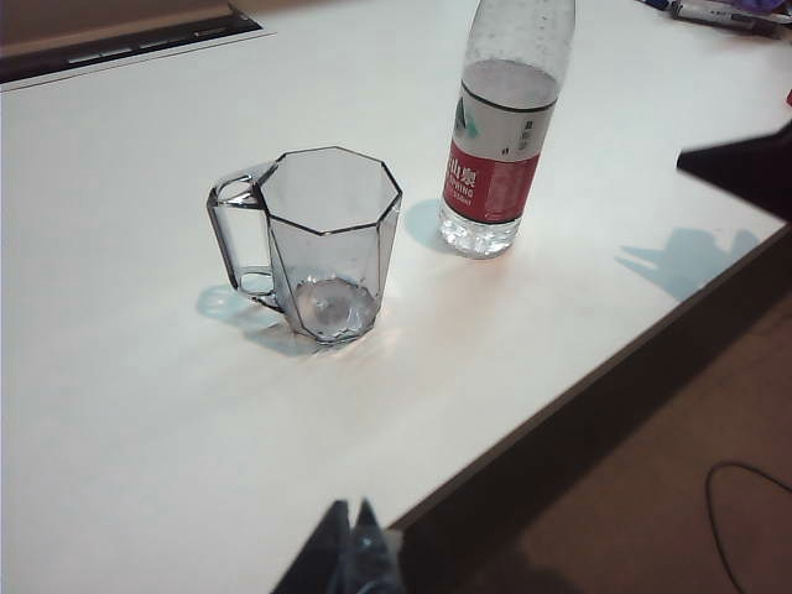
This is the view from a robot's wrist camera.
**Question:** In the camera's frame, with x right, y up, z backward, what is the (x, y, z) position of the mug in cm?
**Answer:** [-7.3, 5.5, -33.7]

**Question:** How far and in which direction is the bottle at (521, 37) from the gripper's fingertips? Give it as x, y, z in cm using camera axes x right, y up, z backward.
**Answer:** [7.5, 18.6, -22.6]

